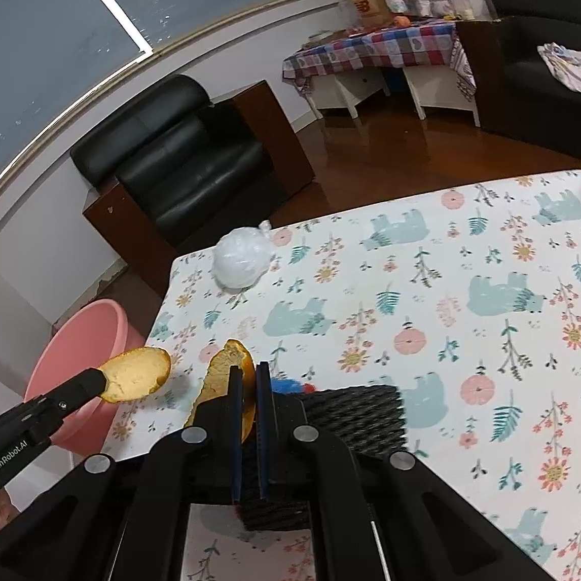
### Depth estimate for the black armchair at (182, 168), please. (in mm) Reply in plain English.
The range from the camera to the black armchair at (182, 168) is 1391 mm.

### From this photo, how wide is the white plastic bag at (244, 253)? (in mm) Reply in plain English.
To grasp the white plastic bag at (244, 253), the gripper must open about 63 mm.

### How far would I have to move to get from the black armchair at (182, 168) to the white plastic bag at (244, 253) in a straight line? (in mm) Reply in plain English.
In the real scene, the black armchair at (182, 168) and the white plastic bag at (244, 253) are separated by 1269 mm, point to point.

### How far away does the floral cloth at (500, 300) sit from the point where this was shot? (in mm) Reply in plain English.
From where the picture was taken, the floral cloth at (500, 300) is about 169 mm away.

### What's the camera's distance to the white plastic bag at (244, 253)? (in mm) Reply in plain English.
The white plastic bag at (244, 253) appears at a camera distance of 293 mm.

